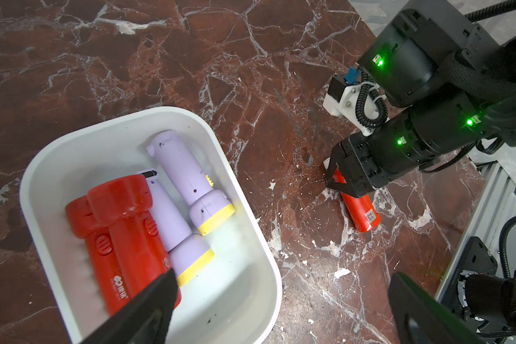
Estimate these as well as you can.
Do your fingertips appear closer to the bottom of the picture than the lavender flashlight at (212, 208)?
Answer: Yes.
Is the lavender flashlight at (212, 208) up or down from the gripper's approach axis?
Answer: Move down.
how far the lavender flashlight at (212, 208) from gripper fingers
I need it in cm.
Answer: I estimate 17 centimeters.
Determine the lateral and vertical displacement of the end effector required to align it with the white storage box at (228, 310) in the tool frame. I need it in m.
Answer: Go 0.06 meters to the left and 0.18 meters down.
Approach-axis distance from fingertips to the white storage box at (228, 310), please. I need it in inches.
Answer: Still 4 inches.
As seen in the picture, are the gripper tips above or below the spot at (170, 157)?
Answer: In the picture, the gripper tips are below the spot at (170, 157).
